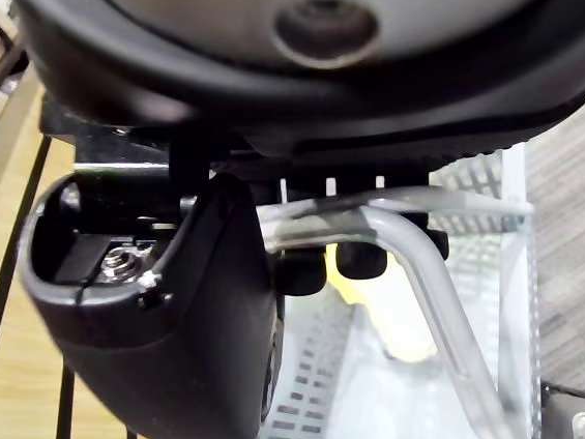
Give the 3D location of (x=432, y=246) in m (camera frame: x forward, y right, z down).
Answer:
(0.090, 0.040, 0.008)

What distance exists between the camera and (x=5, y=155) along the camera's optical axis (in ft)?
1.55

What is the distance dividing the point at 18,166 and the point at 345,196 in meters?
0.59

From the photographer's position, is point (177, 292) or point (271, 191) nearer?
point (177, 292)

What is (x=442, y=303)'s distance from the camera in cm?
9.3

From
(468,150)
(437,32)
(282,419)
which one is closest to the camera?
(437,32)

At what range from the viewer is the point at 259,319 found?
0.08 meters

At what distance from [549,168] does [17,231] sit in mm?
843

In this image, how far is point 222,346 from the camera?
64 mm

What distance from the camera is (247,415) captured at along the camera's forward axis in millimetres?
76

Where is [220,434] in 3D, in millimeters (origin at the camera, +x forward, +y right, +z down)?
(72, -16, 49)

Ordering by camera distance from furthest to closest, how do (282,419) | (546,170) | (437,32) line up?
(546,170) → (282,419) → (437,32)

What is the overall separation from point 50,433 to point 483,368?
43.2cm

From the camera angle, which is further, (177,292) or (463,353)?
(463,353)

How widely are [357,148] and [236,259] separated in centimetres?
3.6

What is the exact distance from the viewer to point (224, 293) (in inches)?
2.54

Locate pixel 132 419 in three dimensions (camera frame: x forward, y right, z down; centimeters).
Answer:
(6.2, -3.1, 3.9)

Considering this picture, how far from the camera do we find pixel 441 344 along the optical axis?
0.10 m

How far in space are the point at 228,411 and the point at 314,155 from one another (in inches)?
2.33

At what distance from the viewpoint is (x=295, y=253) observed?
0.10 metres

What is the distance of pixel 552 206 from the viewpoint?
522mm

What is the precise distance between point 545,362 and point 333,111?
0.59 metres

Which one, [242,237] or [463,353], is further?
[463,353]
